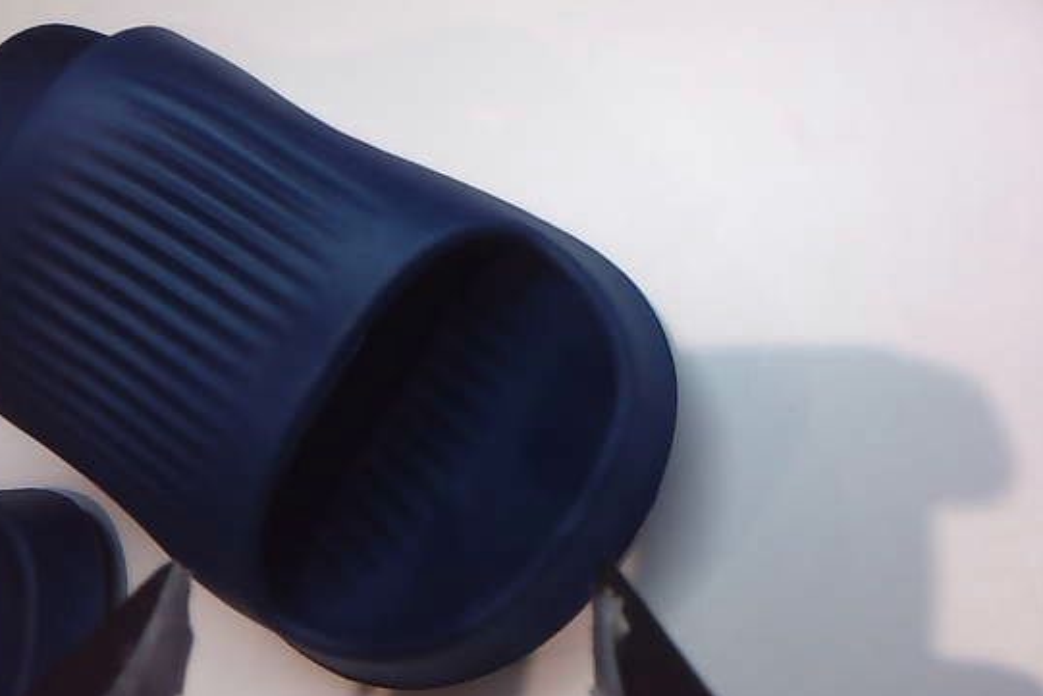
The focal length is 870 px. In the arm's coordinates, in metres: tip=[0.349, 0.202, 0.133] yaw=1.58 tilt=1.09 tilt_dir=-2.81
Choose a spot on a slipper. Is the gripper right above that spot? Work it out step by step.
Slipper: at (376, 398)
Where the gripper would land: (687, 622)
Error right in the picture ≈ -0.057 m
Error up in the picture ≈ 0.044 m
Picture right, in the arm's axes = (cos(yaw), sin(yaw)) = (cos(1.58), sin(1.58)) = (-0.009, 1.000)
Picture up, in the arm's axes = (-sin(yaw), cos(yaw)) = (-1.000, -0.009)
Move = error right × picture right + error up × picture up = -0.057 × (-0.009, 1.000) + 0.044 × (-1.000, -0.009) = (-0.043, -0.057) m
Goal = tip + move = (0.349, 0.202) + (-0.043, -0.057) = (0.306, 0.145) m
Distance to move = √((-0.043)² + (-0.057)²) = 0.071 m
Lined up (within 0.02 m)? 0.071 ≥ 0.02, so no
